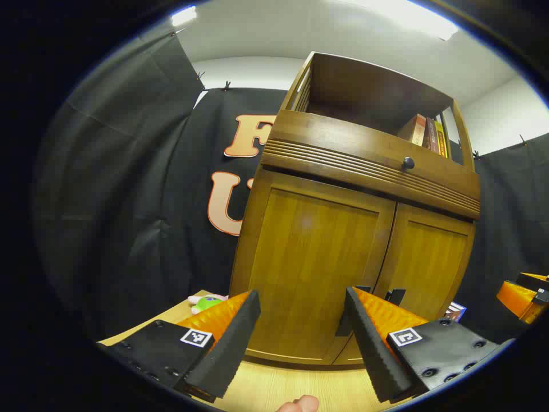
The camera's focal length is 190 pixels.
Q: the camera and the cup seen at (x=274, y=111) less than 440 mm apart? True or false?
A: I can't find the cup in this picture.
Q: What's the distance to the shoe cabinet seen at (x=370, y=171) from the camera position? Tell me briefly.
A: Roughly 307 mm.
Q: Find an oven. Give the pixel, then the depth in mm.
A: I can't answer that: there isn't an oven in the photo.
